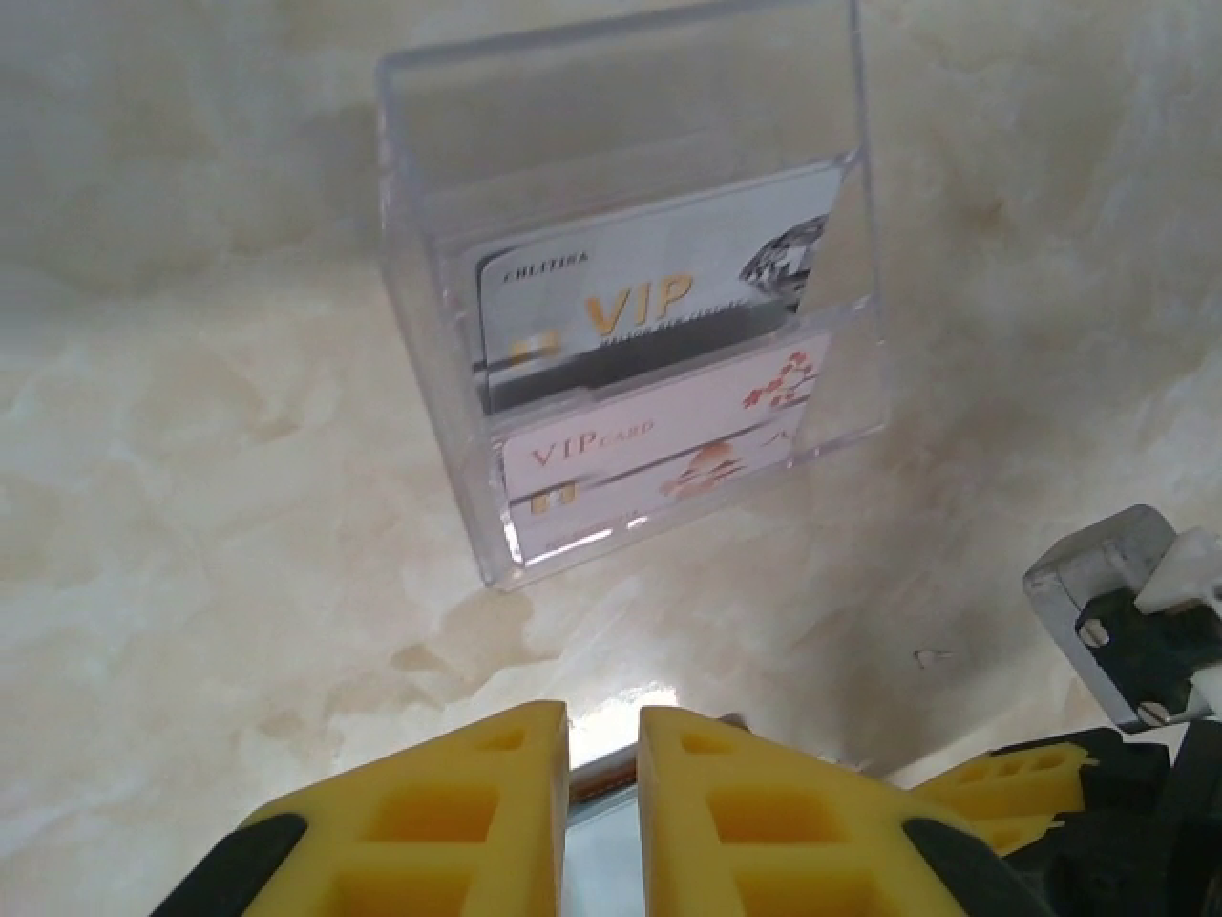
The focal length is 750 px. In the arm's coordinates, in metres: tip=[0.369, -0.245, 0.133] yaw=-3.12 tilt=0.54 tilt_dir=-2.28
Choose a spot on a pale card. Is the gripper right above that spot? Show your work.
Pale card: pixel (661, 425)
Spot straight below the gripper: (442, 566)
Error right in the image: about 0.045 m
Error up in the image: about 0.039 m
Image right, in the arm's axes = (cos(yaw), sin(yaw)) = (cos(-3.12), sin(-3.12)) = (-1.000, -0.022)
Image up, in the arm's axes = (-sin(yaw), cos(yaw)) = (0.022, -1.000)
Move = error right * image right + error up * image up = 0.045 * (-1.000, -0.022) + 0.039 * (0.022, -1.000) = (-0.044, -0.040) m
New position = tip + move = (0.369, -0.245) + (-0.044, -0.040) = (0.325, -0.285) m
Distance to move = sqrt((-0.044)^2 + (-0.040)^2) = 0.059 m
Lined up (within 0.02 m)? 0.059 >= 0.02, so no
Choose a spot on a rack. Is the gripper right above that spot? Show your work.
Rack: pixel (631, 113)
Spot straight below the gripper: (442, 566)
Error right in the image: about 0.051 m
Error up in the image: about 0.125 m
Image right, in the arm's axes = (cos(yaw), sin(yaw)) = (cos(-3.12), sin(-3.12)) = (-1.000, -0.022)
Image up, in the arm's axes = (-sin(yaw), cos(yaw)) = (0.022, -1.000)
Move = error right * image right + error up * image up = 0.051 * (-1.000, -0.022) + 0.125 * (0.022, -1.000) = (-0.048, -0.126) m
New position = tip + move = (0.369, -0.245) + (-0.048, -0.126) = (0.321, -0.371) m
Distance to move = sqrt((-0.048)^2 + (-0.126)^2) = 0.135 m
Lined up (within 0.02 m)? 0.135 >= 0.02, so no
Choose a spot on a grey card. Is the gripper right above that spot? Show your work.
Grey card: pixel (650, 287)
Spot straight below the gripper: (442, 566)
Error right in the image: about 0.038 m
Error up in the image: about 0.069 m
Image right, in the arm's axes = (cos(yaw), sin(yaw)) = (cos(-3.12), sin(-3.12)) = (-1.000, -0.022)
Image up, in the arm's axes = (-sin(yaw), cos(yaw)) = (0.022, -1.000)
Move = error right * image right + error up * image up = 0.038 * (-1.000, -0.022) + 0.069 * (0.022, -1.000) = (-0.036, -0.070) m
New position = tip + move = (0.369, -0.245) + (-0.036, -0.070) = (0.333, -0.315) m
Distance to move = sqrt((-0.036)^2 + (-0.070)^2) = 0.079 m
Lined up (within 0.02 m)? 0.079 >= 0.02, so no
